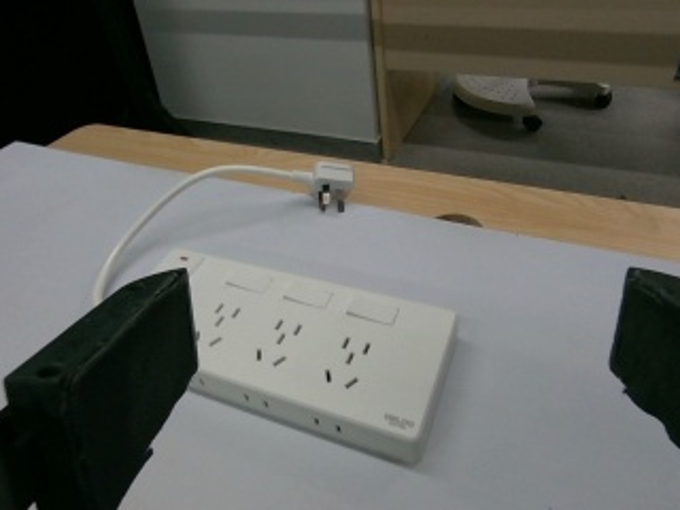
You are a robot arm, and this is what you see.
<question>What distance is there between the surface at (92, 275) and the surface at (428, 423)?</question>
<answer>around 29.1 cm</answer>
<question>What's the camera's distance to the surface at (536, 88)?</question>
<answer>around 195.8 cm</answer>
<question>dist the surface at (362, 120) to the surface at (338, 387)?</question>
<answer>around 144.3 cm</answer>
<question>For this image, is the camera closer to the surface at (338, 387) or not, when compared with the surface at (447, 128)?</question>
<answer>yes</answer>
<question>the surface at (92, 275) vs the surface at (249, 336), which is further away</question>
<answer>the surface at (92, 275)</answer>
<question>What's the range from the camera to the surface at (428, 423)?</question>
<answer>around 23.1 cm</answer>
